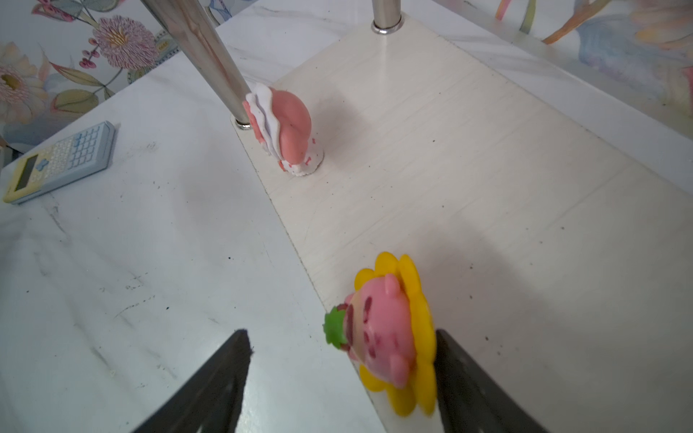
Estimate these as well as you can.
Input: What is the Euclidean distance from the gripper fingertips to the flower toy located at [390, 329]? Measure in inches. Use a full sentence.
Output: Distance from the claw tips to the flower toy located at [390, 329] is estimated at 0.9 inches.
